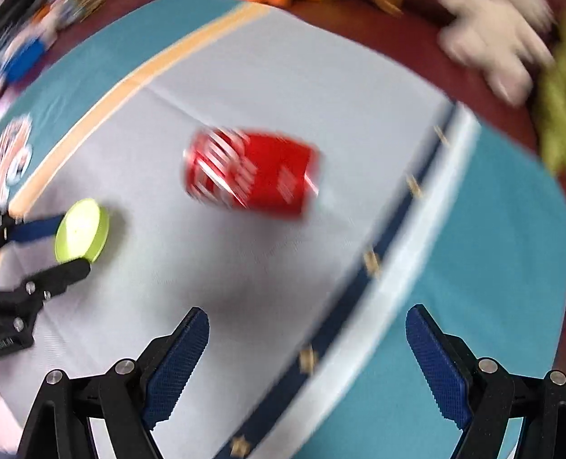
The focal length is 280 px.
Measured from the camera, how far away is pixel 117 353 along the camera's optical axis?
181 millimetres

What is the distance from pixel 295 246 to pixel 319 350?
8.2 centimetres

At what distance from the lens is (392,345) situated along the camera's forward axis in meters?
0.191

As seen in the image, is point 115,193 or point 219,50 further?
point 219,50

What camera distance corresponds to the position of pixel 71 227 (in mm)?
166

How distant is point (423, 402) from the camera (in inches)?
6.80

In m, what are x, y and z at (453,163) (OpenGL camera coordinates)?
(0.182, 0.074, -0.254)

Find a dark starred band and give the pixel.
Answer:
(334, 329)

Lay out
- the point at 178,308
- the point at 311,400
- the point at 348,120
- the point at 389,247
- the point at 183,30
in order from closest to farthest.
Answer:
the point at 311,400 < the point at 178,308 < the point at 389,247 < the point at 348,120 < the point at 183,30

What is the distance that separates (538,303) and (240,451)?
0.323m

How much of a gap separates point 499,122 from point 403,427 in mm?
499

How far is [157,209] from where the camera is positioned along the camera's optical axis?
223 mm

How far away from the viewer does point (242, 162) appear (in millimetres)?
184

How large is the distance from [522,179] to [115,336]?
47.4cm

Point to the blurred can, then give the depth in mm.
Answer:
(251, 173), 183 mm

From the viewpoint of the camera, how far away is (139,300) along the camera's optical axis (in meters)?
0.197

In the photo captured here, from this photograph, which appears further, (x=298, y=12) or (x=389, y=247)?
(x=298, y=12)

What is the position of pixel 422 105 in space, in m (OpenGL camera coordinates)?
(0.163, 0.151, -0.279)

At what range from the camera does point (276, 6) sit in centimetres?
43.0
